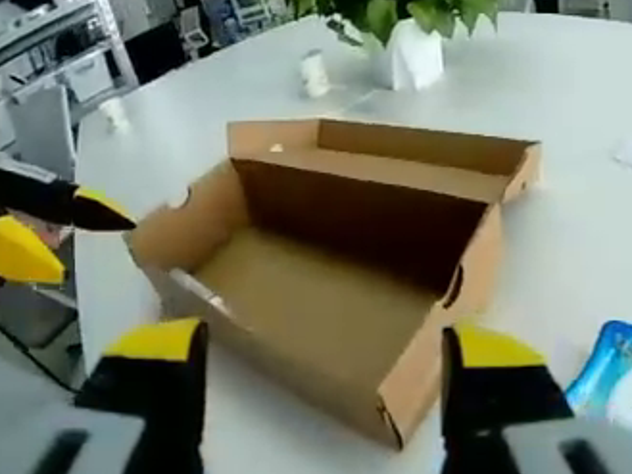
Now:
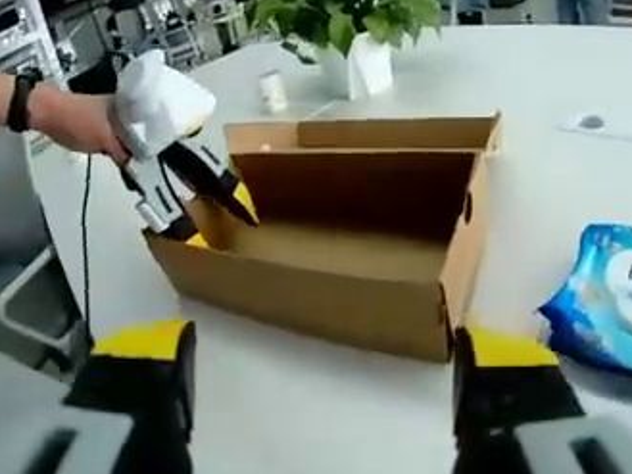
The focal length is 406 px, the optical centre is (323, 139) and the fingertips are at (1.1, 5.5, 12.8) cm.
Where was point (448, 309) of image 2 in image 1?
[393, 419]
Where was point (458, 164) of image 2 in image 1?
[465, 213]
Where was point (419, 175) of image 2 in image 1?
[422, 218]
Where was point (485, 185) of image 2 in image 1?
[495, 241]
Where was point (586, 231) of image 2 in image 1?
[608, 326]
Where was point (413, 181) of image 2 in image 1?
[418, 222]
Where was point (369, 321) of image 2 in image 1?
[320, 395]
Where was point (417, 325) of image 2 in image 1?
[367, 412]
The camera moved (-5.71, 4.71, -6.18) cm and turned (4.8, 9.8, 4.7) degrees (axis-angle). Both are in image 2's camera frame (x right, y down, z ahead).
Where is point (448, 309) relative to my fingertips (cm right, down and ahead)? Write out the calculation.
In image 1: (393, 419)
Lens distortion: too large to triangulate
Depth ≈ 22.6 cm
Right of the camera ≈ 7.7 cm
Down from the camera ≈ 10.5 cm
From the fingertips = (right, down, depth) − fingertips = (7.7, 10.5, 22.6) − (1.1, 5.5, 12.8) = (6.6, 5.0, 9.8) cm
Between the fingers? no
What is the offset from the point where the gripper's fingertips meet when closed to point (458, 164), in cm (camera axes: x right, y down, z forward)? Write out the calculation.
In image 1: (465, 213)
Lens distortion: small
Without the rotation = (465, 213) rotated by (-4.8, -9.8, -4.7) degrees = (399, 236)
Parallax in y = 236 − 164 = 72 px
Pixels from centre = 236 − 139 = 97 px
Depth = (focal length × move down − pixels from centre × move ahead) / parallax = (406 × 4.71 − 97 × (-6.18)) / 72 = (1912.26 − (-599.46)) / 72 = 2511.72 / 72 = 34.9 cm
Right of the camera ≈ 12.1 cm
Down from the camera ≈ 2.2 cm
From the fingertips = (right, down, depth) − fingertips = (12.1, 2.2, 34.9) − (1.1, 5.5, 12.8) = (11.0, -3.3, 22.1) cm
Between the fingers? no
